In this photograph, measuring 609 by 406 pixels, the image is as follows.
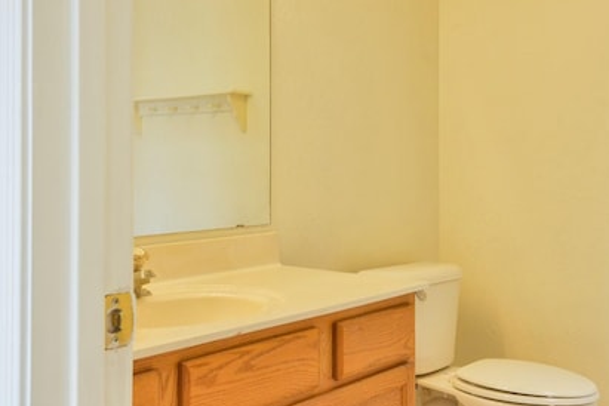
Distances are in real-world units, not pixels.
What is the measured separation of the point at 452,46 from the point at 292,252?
46.4 inches

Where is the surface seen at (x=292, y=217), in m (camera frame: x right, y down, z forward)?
(-0.04, 0.05, 2.35)

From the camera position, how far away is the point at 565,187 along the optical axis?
8.69ft

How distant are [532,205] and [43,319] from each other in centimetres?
228

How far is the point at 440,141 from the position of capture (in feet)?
9.80

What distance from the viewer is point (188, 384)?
142cm

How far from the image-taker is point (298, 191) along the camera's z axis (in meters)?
2.37

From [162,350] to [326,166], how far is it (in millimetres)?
1223

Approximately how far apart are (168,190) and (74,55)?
1.25 metres

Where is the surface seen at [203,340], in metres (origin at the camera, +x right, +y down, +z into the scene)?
(-0.19, 0.26, 1.43)

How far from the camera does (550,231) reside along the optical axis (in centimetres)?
269

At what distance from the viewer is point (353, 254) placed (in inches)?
101

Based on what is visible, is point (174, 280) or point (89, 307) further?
point (174, 280)

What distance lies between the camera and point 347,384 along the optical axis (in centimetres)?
183

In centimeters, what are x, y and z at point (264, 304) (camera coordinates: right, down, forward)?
(-9, 24, 177)

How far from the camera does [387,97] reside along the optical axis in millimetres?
2714

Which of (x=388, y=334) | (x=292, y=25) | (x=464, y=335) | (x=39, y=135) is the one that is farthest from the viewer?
(x=464, y=335)

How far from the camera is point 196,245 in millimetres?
2055

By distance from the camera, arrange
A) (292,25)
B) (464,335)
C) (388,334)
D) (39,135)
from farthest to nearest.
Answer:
(464,335)
(292,25)
(388,334)
(39,135)

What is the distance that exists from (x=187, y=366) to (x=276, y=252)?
878mm

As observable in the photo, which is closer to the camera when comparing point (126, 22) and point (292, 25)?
point (126, 22)

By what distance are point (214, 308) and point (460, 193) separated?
4.59 feet

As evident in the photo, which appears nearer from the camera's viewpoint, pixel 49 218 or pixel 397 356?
pixel 49 218
